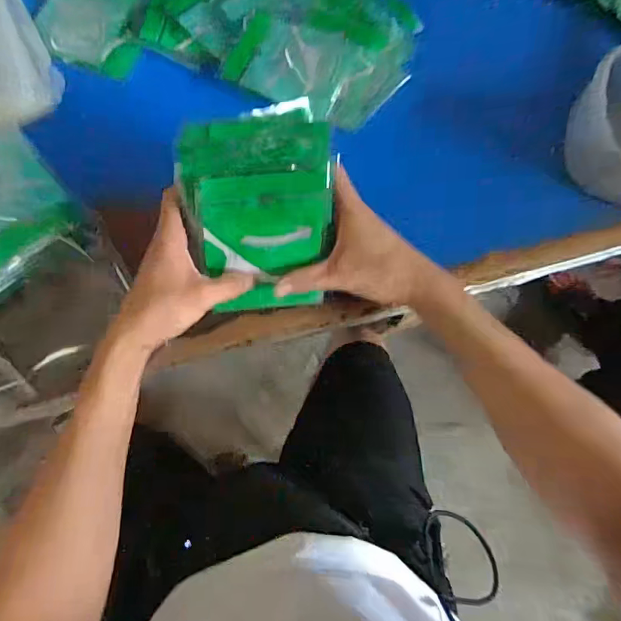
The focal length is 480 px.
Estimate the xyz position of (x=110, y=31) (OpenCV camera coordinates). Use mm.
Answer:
(-244, -340, 528)

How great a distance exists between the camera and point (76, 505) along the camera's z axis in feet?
1.08

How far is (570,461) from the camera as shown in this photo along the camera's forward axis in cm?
37.0

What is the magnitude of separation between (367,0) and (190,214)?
399mm

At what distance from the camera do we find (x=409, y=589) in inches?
18.80

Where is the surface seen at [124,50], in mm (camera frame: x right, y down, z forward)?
(-224, -313, 524)

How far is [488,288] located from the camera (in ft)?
1.83

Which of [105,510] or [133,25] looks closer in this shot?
[105,510]

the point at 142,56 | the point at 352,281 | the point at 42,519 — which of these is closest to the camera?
the point at 42,519

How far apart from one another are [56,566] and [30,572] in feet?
0.06

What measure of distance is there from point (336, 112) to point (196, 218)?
253 mm

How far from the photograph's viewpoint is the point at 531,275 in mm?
542

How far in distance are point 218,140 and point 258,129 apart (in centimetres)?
3.3

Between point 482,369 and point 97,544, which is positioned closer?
point 97,544

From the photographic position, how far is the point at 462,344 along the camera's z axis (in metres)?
0.41

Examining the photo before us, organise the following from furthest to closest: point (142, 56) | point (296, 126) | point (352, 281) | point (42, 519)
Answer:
point (142, 56)
point (352, 281)
point (296, 126)
point (42, 519)

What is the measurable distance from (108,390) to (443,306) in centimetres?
27.3

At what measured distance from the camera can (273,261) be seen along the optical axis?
415mm

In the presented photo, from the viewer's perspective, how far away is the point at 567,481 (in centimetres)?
37.0

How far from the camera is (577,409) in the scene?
0.39 m

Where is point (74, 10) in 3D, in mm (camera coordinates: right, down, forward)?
(-292, -373, 529)

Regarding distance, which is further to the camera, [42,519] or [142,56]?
[142,56]

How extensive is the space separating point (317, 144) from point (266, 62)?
0.23m
